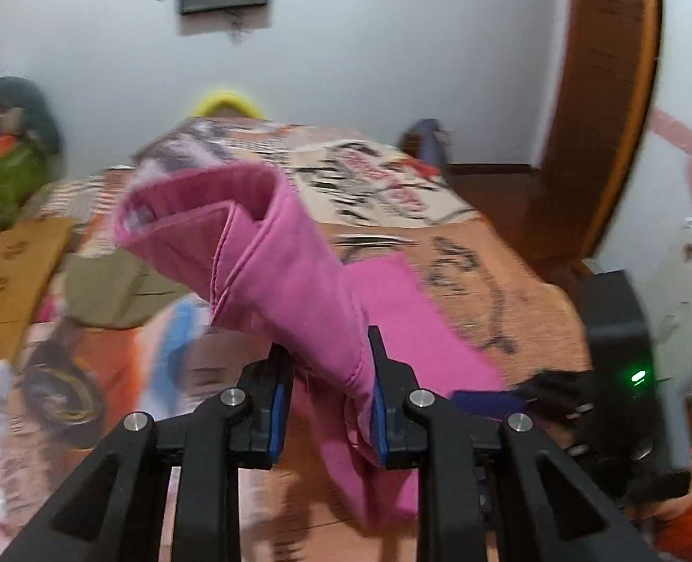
camera-nearest of point (x=393, y=306) and point (x=325, y=118)	point (x=393, y=306)
distance from camera to point (x=414, y=118) (feet)	5
range to point (x=372, y=132) (feet)	5
